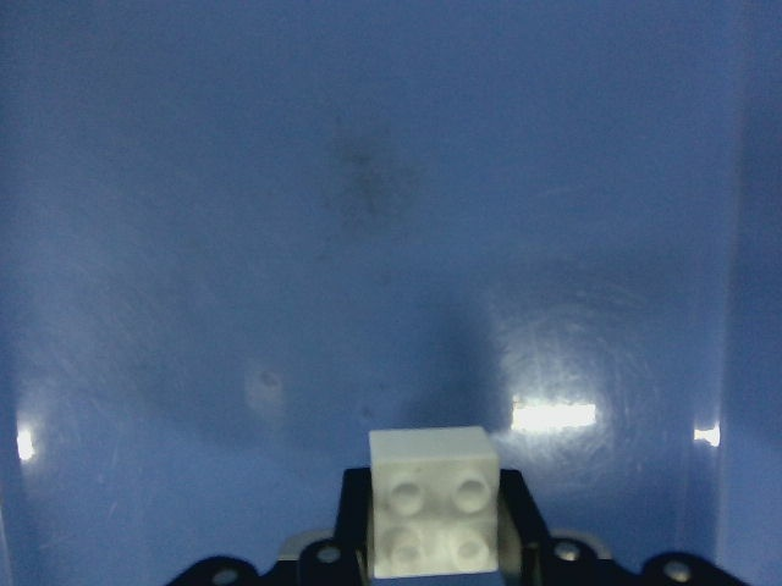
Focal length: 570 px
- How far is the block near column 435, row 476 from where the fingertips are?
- The block near column 435, row 476 is 2.4 cm away.
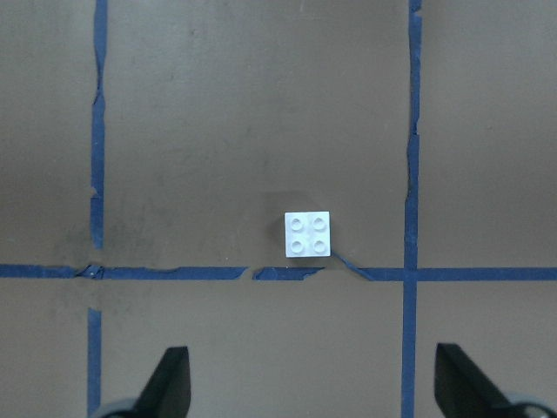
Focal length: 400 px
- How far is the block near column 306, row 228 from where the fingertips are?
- The block near column 306, row 228 is 13.1 cm away.
